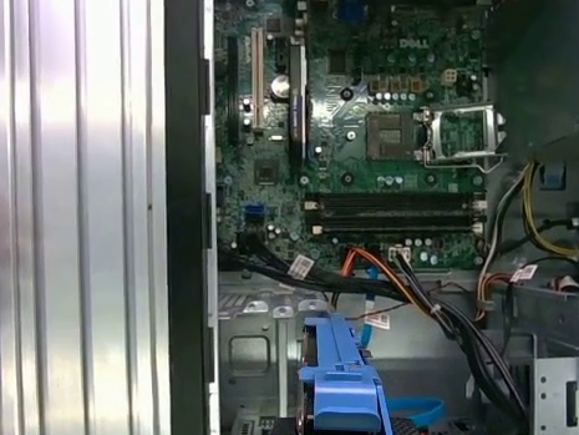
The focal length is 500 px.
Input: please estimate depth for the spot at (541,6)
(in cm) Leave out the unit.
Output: 36.5
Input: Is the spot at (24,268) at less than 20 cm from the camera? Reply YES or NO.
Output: NO
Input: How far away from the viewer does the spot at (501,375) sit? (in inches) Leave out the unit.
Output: 13.9
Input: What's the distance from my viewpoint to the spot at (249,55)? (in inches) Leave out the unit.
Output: 17.3
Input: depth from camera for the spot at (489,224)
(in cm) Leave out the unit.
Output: 44.4
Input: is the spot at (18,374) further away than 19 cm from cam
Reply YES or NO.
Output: YES
